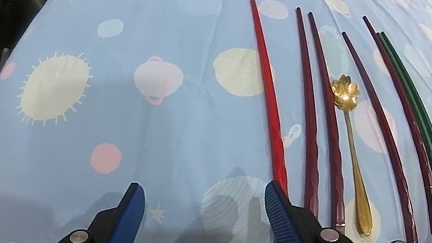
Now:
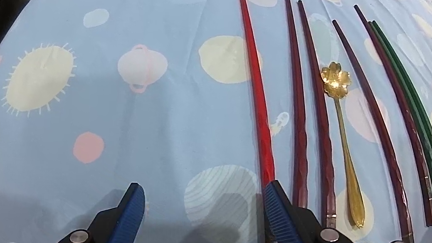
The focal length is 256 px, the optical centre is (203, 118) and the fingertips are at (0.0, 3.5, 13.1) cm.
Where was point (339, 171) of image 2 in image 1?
[348, 181]
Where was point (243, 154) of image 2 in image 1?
[257, 166]
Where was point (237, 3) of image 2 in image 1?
[249, 15]
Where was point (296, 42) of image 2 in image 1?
[307, 54]
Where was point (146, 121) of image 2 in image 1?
[162, 133]
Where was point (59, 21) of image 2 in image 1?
[73, 30]
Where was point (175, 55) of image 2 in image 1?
[190, 67]
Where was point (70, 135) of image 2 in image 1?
[86, 146]
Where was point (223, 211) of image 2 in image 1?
[237, 220]
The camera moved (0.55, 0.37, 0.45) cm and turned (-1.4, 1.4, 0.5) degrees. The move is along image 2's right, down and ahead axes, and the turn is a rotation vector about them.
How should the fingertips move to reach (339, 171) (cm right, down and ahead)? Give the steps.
Same point in image 1: (348, 181)
Lens distortion: too large to triangulate
Depth: about 14.6 cm
Right of the camera: about 8.8 cm
Down from the camera: about 3.4 cm
From the fingertips = (right, down, depth) - fingertips = (8.8, 3.4, 14.6) - (0.0, 3.5, 13.1) = (8.8, -0.1, 1.5) cm
Between the fingers? no
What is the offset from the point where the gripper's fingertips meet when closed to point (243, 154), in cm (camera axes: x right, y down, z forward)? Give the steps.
Same point in image 1: (257, 166)
Lens distortion: small
With the camera's turn undone = (257, 166) rotated by (1.4, -1.4, -0.5) degrees = (251, 159)
Parallax in x = 251 - 243 = 8 px, too small to triangulate
Depth: about 14.8 cm
Right of the camera = (x - centre x) * depth / focal length = (243 - 203) * 14.8 / 256 = 2.3 cm
Down from the camera = (y - centre y) * depth / focal length = (154 - 118) * 14.8 / 256 = 2.1 cm
From the fingertips = (right, down, depth) - fingertips = (2.3, 2.1, 14.8) - (0.0, 3.5, 13.1) = (2.3, -1.4, 1.7) cm
Between the fingers? no
